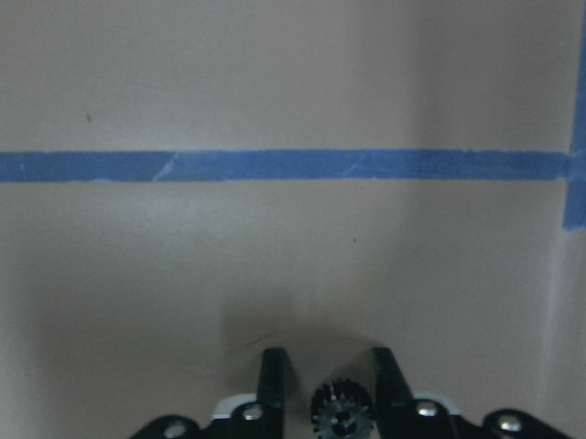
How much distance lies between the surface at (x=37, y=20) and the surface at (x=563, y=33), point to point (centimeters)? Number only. 16.8
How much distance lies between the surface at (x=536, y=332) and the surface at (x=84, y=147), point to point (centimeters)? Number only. 17.0
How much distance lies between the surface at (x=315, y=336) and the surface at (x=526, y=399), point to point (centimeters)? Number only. 8.3
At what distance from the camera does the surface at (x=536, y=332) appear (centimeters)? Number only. 15.3
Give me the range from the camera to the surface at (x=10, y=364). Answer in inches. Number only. 6.0
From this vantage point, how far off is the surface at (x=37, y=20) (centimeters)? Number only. 13.3
